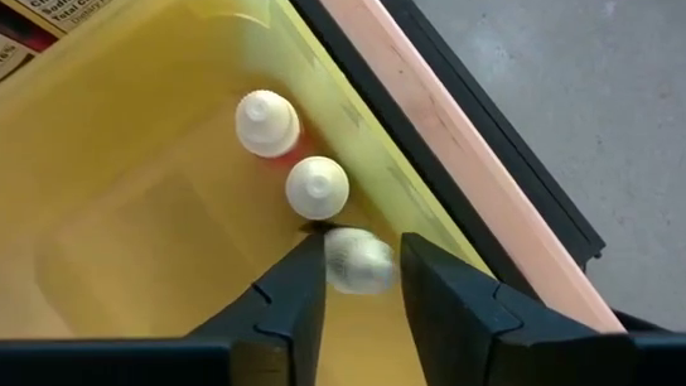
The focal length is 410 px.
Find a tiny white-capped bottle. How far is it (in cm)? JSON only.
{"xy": [318, 188], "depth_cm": 10.3}
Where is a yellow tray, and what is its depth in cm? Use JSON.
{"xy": [114, 220], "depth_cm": 14.3}
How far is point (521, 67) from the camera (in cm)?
100.0
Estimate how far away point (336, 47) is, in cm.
13.3
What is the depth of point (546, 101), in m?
0.999
